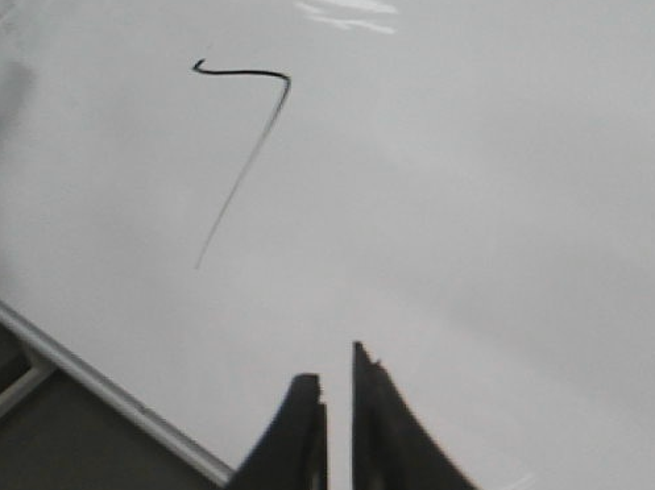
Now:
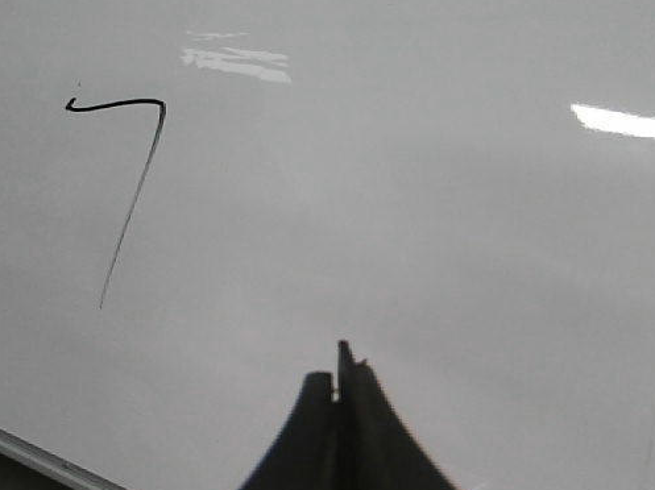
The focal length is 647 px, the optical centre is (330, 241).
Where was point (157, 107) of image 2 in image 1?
[282, 82]
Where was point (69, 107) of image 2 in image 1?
[196, 68]
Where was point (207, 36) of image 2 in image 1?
[345, 18]
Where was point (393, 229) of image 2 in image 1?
[506, 251]
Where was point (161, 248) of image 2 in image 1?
[264, 222]
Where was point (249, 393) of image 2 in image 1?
[328, 381]
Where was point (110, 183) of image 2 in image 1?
[224, 150]
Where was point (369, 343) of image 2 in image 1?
[459, 360]
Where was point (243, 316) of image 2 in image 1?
[333, 306]
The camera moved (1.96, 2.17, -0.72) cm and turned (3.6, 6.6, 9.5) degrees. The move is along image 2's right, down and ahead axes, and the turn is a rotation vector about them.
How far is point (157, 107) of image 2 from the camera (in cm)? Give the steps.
Match in image 1: (282, 82)
Lens distortion: small
Corrected for the turn = (282, 82) rotated by (-3.6, -6.6, -9.5) degrees = (185, 138)
Shift in y = 138 − 107 = 31 px
Pixels from centre = 138 − 241 = -103 px
Depth = (focal length × move down − pixels from centre × move ahead) ÷ shift = (647 × 2.17 − (-103) × (-0.72)) ÷ 31 = (1403.99 − 74.16) ÷ 31 = 1329.83 ÷ 31 = 42.9 cm
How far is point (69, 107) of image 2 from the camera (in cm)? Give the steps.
Match in image 1: (196, 68)
Lens distortion: small
Corrected for the turn = (196, 68) rotated by (-3.6, -6.6, -9.5) degrees = (94, 137)
Shift in y = 137 − 107 = 30 px
Pixels from centre = 137 − 241 = -104 px
Depth = (focal length × move down − pixels from centre × move ahead) ÷ shift = (647 × 2.17 − (-104) × (-0.72)) ÷ 30 = (1403.99 − 74.88) ÷ 30 = 1329.11 ÷ 30 = 44.3 cm
